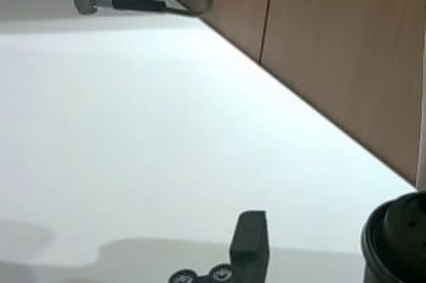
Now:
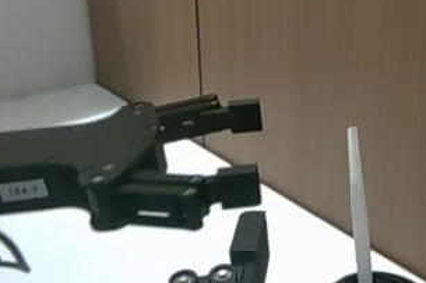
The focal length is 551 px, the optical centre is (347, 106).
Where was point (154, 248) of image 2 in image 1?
[203, 148]
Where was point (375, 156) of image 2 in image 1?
out of view
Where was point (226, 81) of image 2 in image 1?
[299, 2]
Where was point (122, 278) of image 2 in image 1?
[168, 167]
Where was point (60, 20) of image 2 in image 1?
out of view
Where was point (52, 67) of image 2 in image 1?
out of view
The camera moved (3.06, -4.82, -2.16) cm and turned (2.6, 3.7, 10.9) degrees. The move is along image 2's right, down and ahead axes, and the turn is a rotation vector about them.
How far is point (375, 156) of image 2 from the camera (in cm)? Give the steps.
Match in image 1: out of view, so can't triangulate
Estimated depth ~ 53.6 cm
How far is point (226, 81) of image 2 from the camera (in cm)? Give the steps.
Match in image 1: (299, 2)
Lens distortion: small
With the camera's turn undone = (299, 2) rotated by (-2.6, -3.7, -10.9) degrees = (247, 41)
Shift in y = 41 - 81 = -40 px
Pixels from centre = 41 - 106 = -65 px
Depth = (focal length * move down - pixels from centre * move ahead) / shift = (551 * (-4.82) - (-65) * (-2.16)) / (-40) = (-2655.82 - 140.4) / (-40) = -2796.22 / (-40) = 69.9 cm
